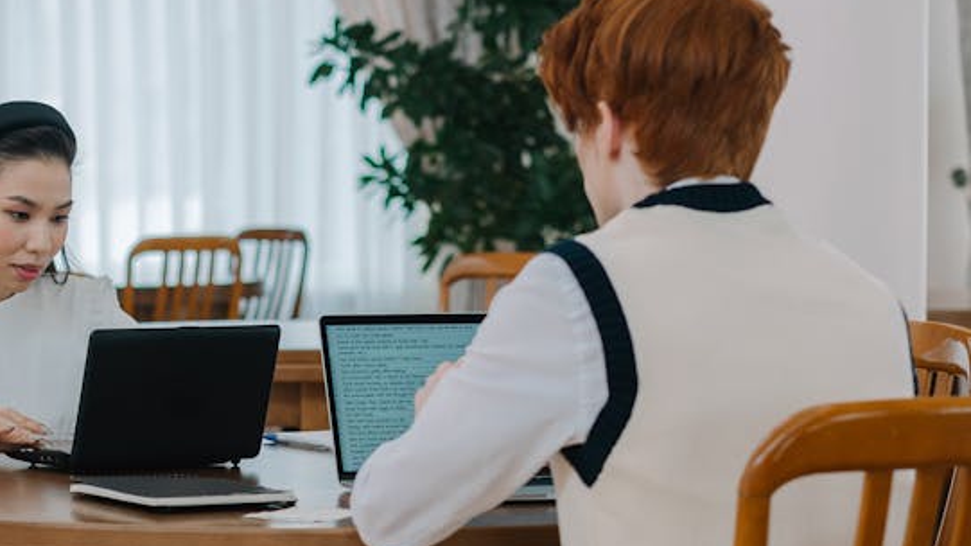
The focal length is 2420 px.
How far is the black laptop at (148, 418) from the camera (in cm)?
251.4
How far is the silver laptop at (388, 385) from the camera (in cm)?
246.9
